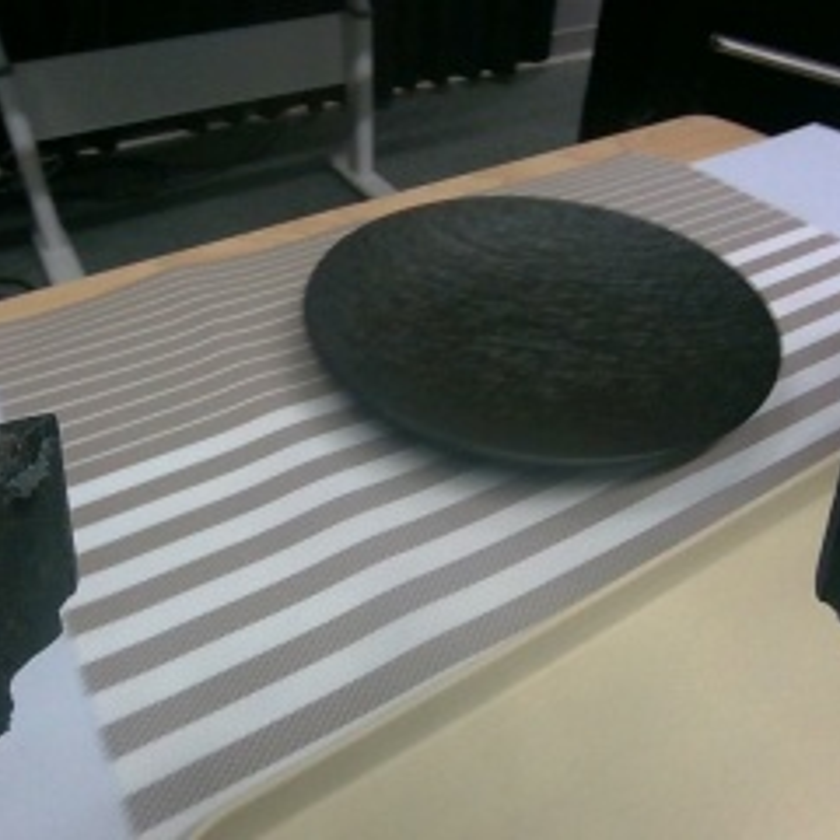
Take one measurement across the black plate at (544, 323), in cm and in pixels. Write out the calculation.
True size: about 20.4 cm
Edges: (306, 332), (778, 332)
Size in the image = 778 - 306 = 472 px
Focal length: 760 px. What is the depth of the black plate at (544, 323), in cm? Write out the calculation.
Depth = focal length * true size / size in the image = 760 * 20.4 / 472 = 32.8 cm
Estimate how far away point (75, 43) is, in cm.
148.6
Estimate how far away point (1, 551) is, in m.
0.08
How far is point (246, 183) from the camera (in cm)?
192.7
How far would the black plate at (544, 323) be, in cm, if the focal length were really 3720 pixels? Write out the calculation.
Depth = focal length * true size / size in the image = 3720 * 20.4 / 472 = 160.8 cm
